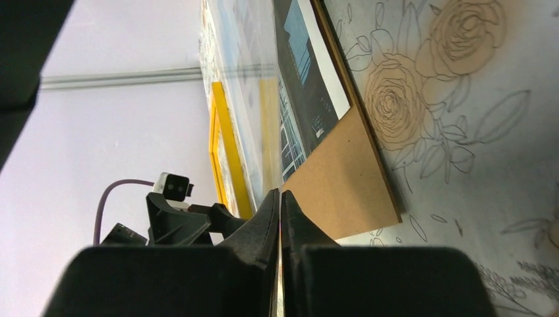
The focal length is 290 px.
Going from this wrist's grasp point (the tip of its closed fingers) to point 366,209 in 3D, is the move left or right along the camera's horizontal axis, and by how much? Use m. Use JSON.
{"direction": "right", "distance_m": 0.046}

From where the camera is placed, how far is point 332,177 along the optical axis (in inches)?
7.26

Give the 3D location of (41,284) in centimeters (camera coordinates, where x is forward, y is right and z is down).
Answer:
(69.2, -59.0, 30.2)

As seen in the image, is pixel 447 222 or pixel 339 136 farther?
pixel 339 136

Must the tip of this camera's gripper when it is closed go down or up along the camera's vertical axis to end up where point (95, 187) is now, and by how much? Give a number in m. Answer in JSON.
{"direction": "down", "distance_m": 0.053}

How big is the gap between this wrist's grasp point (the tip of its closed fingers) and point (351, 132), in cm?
5.2

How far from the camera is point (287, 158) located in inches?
10.03

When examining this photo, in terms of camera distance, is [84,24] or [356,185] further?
[84,24]

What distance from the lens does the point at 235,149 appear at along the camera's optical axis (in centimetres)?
50.7

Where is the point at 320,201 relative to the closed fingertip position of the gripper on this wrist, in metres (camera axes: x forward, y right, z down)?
(0.060, 0.028, 0.011)

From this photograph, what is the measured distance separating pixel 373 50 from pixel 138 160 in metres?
0.828

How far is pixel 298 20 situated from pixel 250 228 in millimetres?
156

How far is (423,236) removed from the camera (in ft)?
0.405

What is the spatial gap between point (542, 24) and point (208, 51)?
0.670m

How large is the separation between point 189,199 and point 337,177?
0.734 m

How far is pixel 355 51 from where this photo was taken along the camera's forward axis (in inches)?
5.80

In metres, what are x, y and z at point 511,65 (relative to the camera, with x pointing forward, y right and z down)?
(0.081, 0.066, -0.028)

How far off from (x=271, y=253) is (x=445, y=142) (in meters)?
0.077

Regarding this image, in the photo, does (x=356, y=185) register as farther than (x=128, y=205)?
No

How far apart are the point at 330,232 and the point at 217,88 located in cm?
42.3

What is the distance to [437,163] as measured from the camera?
11.0cm

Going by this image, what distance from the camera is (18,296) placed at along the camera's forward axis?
67.6 cm

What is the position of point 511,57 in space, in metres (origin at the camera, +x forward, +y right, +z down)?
(0.080, 0.066, -0.030)

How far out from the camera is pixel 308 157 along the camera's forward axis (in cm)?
21.2

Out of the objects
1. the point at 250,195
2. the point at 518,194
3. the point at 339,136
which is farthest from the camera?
the point at 250,195

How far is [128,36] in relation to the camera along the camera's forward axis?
2.302 ft

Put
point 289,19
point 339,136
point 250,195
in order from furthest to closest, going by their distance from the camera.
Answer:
point 250,195 > point 289,19 > point 339,136
